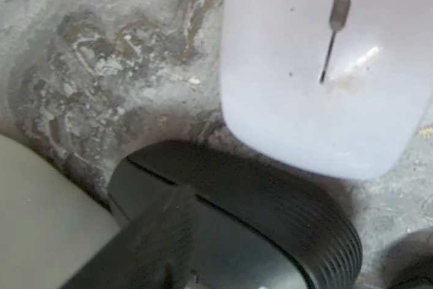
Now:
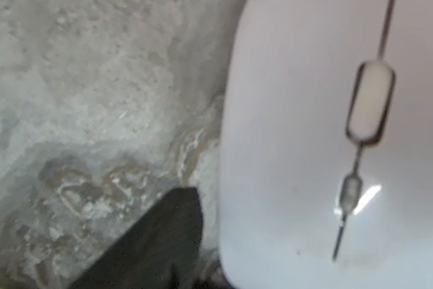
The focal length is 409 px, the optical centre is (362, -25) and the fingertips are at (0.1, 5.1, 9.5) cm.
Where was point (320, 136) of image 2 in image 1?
out of view
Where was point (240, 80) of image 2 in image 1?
out of view
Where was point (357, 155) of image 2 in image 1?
out of view
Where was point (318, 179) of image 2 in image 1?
out of view
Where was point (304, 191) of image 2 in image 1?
[299, 10]
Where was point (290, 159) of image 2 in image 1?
out of view
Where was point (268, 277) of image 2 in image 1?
[261, 109]
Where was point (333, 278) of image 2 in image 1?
[319, 106]
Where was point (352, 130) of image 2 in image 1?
out of view
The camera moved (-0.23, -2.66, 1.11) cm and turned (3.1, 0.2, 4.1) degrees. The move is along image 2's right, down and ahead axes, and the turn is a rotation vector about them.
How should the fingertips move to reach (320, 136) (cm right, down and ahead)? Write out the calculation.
In image 1: out of view, so can't triangulate
Estimated depth ≈ 7.8 cm
Right of the camera ≈ -0.8 cm
Down from the camera ≈ 2.9 cm
From the fingertips = (right, down, depth) - fingertips = (-0.8, 2.9, 7.8) - (0.1, 5.1, 9.5) = (-0.9, -2.2, -1.7) cm
Would the fingertips close on that exact spot? no
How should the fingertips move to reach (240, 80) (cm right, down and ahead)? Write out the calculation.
In image 1: out of view, so can't triangulate
Estimated depth ≈ 8.0 cm
Right of the camera ≈ -2.4 cm
Down from the camera ≈ 1.9 cm
From the fingertips = (right, down, depth) - fingertips = (-2.4, 1.9, 8.0) - (0.1, 5.1, 9.5) = (-2.5, -3.2, -1.5) cm
Would the fingertips close on that exact spot? no
